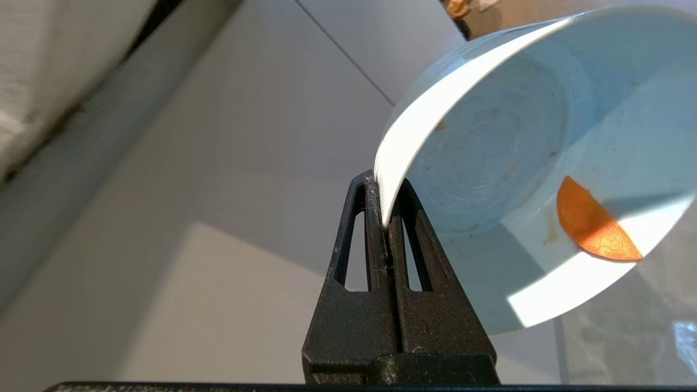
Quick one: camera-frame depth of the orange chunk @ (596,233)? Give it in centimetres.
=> Estimated at 16.2 cm.
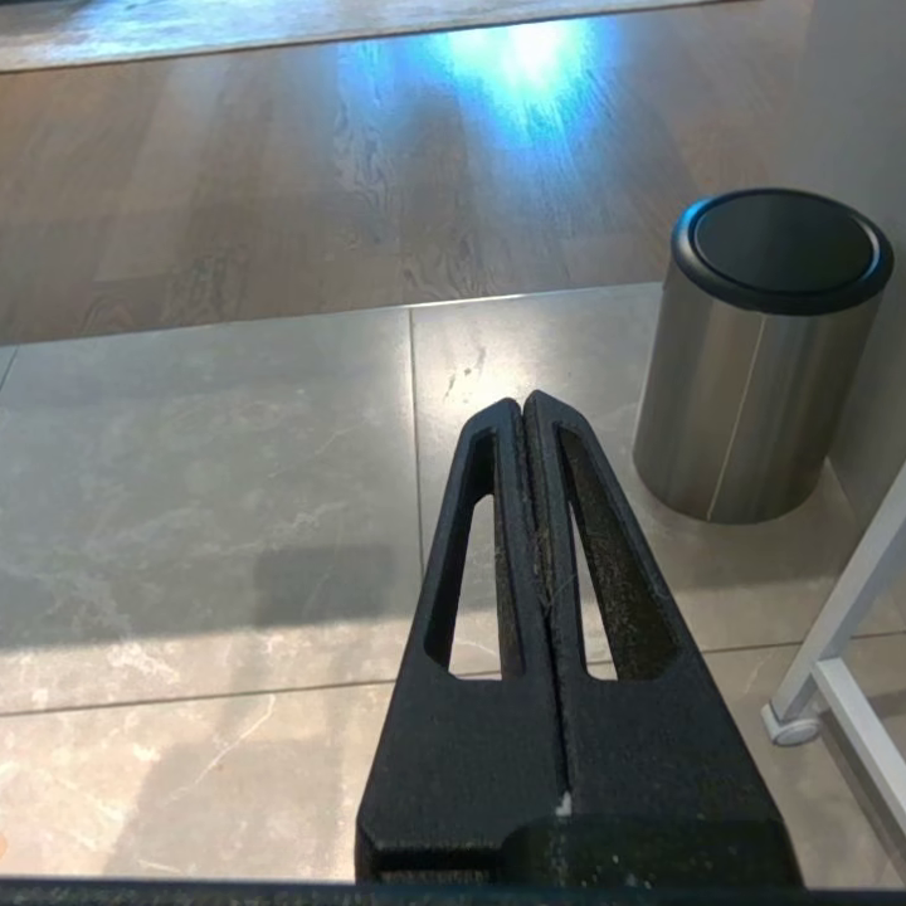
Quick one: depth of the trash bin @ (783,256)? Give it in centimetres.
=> Estimated at 74.4 cm.
